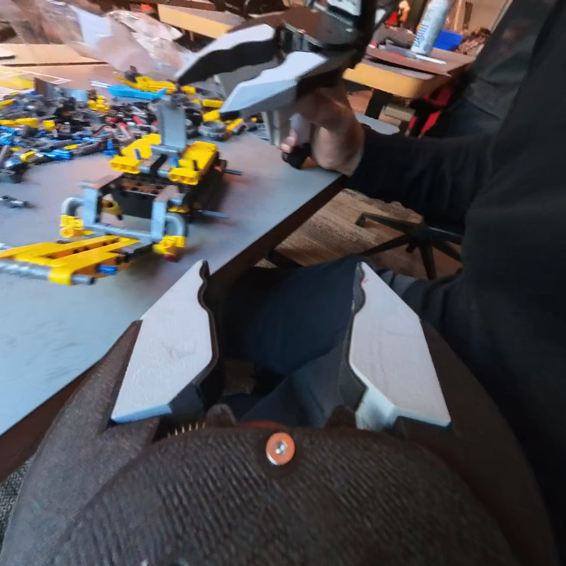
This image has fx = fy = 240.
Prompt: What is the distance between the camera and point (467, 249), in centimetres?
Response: Around 18.3 centimetres.

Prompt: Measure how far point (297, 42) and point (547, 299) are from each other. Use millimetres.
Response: Around 267 millimetres.

